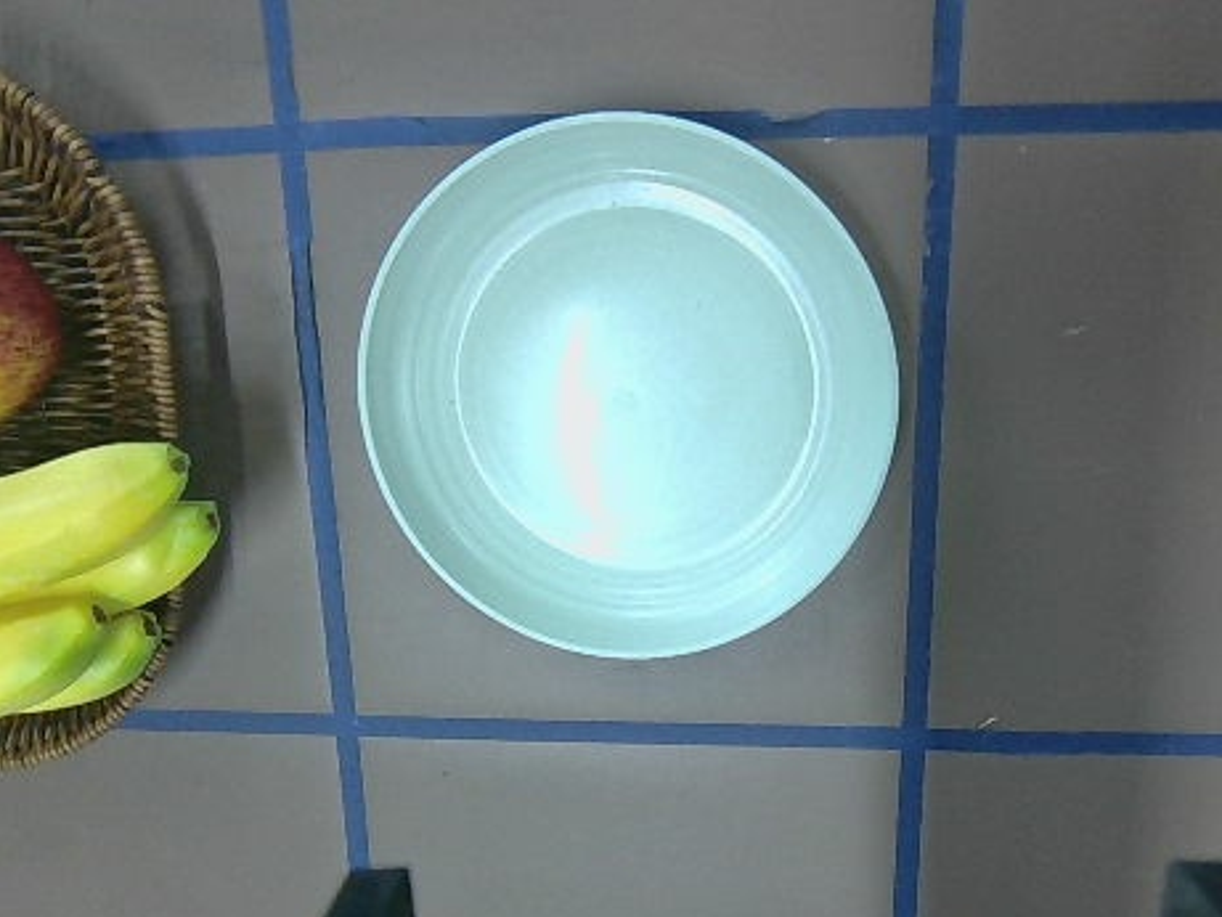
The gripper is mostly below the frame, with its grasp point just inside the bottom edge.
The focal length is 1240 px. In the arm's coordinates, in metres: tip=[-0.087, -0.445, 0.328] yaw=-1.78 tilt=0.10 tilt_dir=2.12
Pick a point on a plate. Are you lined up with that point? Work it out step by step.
Plate: at (632, 377)
Going straight down, the gripper lands at: (810, 457)
Gap right in the image ~ -0.068 m
Gap up in the image ~ 0.031 m
Image right, in the arm's axes = (cos(yaw), sin(yaw)) = (cos(-1.78), sin(-1.78)) = (-0.208, -0.978)
Image up, in the arm's axes = (-sin(yaw), cos(yaw)) = (0.978, -0.208)
Move = gap right * image right + gap up * image up = -0.068 * (-0.208, -0.978) + 0.031 * (0.978, -0.208) = (0.044, 0.060) m
New position = tip + move = (-0.087, -0.445) + (0.044, 0.060) = (-0.043, -0.385) m
Length of the move = sqrt(0.044**2 + 0.060**2) = 0.074 m
Lined up (within 0.02 m)? 0.074 >= 0.02, so no
